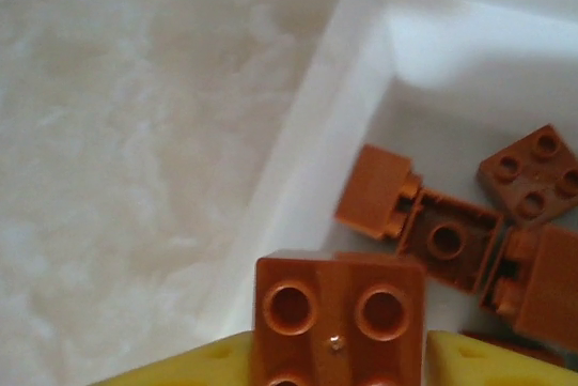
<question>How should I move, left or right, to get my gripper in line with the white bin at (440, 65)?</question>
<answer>right</answer>
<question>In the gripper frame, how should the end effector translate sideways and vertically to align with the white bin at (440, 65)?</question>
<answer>right 35 millimetres, then up 48 millimetres</answer>
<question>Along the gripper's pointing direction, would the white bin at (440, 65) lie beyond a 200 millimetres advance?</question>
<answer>no</answer>
